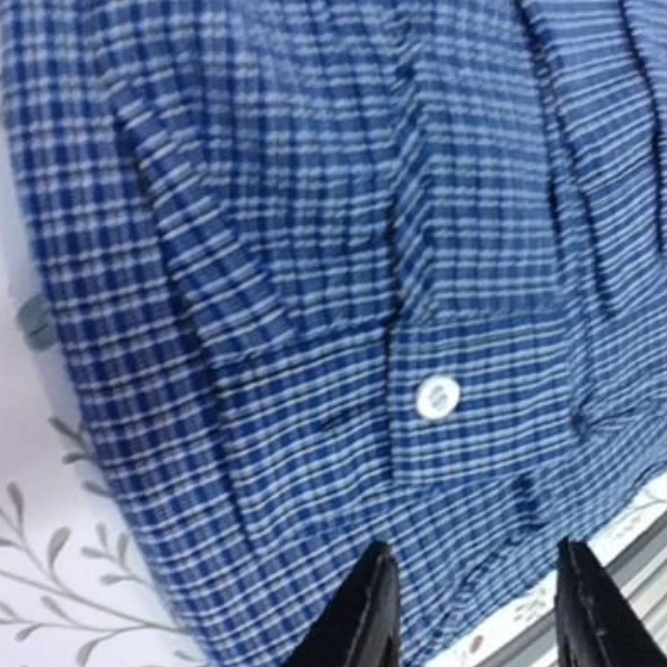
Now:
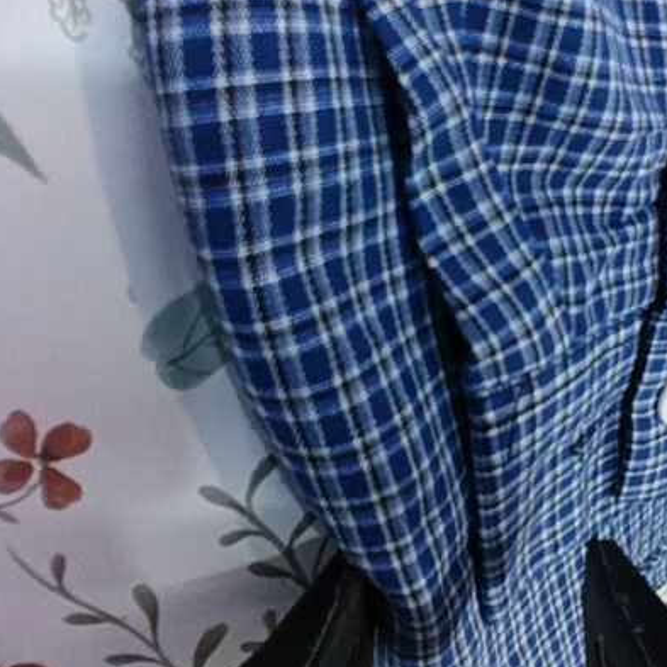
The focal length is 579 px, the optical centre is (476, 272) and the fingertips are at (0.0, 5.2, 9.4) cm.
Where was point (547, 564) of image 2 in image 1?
[316, 522]
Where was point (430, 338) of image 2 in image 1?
[186, 327]
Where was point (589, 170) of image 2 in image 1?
[305, 213]
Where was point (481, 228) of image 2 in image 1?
[213, 254]
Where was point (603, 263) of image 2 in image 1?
[328, 281]
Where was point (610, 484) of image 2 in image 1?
[386, 469]
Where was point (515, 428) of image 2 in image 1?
[242, 393]
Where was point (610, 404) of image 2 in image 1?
[367, 398]
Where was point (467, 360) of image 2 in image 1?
[200, 340]
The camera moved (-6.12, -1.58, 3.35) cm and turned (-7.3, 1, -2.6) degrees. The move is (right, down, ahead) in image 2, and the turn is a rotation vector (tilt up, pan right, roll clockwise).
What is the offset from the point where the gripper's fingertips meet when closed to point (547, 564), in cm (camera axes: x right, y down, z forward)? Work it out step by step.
In image 1: (316, 522)
Lens distortion: too large to triangulate
Depth: about 11.2 cm
Right of the camera: about 1.5 cm
Down from the camera: about 6.2 cm
Offset = (right, down, depth) - fingertips = (1.5, 6.2, 11.2) - (0.0, 5.2, 9.4) = (1.5, 1.0, 1.8) cm
Between the fingers? maybe
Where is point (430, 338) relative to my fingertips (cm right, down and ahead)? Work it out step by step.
In image 1: (186, 327)
Lens distortion: too large to triangulate
Depth: about 8.2 cm
Right of the camera = (x - centre x) * depth / focal length = (430 - 476) * 8.2 / 579 = -0.7 cm
Down from the camera = (y - centre y) * depth / focal length = (338 - 272) * 8.2 / 579 = 0.9 cm
Offset = (right, down, depth) - fingertips = (-0.7, 0.9, 8.2) - (0.0, 5.2, 9.4) = (-0.7, -4.3, -1.2) cm
Between the fingers? no
